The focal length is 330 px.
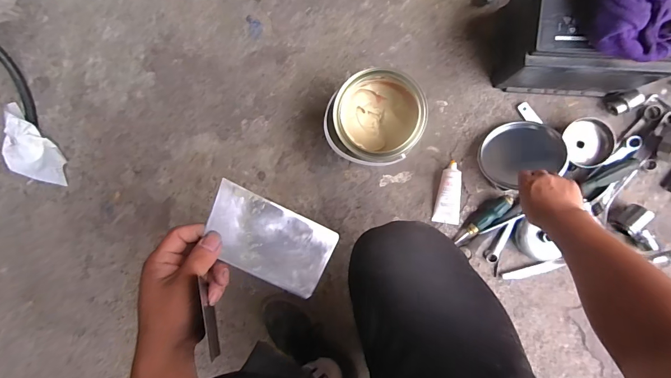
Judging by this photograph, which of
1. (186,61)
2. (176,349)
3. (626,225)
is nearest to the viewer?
(176,349)

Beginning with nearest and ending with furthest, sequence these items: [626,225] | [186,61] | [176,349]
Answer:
[176,349] < [626,225] < [186,61]

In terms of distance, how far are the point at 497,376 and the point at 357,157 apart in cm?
36.7

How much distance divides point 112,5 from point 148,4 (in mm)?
95

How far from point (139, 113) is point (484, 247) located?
2.790ft

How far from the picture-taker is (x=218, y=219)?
0.333 metres

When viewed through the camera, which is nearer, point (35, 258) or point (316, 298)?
point (316, 298)

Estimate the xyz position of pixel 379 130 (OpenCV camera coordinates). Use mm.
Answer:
(87, -114, 651)

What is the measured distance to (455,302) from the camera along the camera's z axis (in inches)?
14.75

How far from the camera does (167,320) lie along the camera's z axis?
0.289 metres

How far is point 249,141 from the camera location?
771 mm

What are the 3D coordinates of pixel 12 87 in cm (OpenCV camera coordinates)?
(-86.2, -27.1, 88.1)

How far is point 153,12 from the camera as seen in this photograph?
0.795 m

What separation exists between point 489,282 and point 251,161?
0.579 m

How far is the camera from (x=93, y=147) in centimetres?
83.1

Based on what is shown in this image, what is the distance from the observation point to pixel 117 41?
2.643 feet

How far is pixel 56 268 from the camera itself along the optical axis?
2.766 feet

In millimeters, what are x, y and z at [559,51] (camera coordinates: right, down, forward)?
(335, -206, 494)

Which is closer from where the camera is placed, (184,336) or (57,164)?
(184,336)

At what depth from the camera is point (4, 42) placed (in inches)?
32.72

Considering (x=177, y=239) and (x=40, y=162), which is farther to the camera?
(x=40, y=162)

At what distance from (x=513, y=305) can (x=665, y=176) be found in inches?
14.95

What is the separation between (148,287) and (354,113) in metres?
0.472
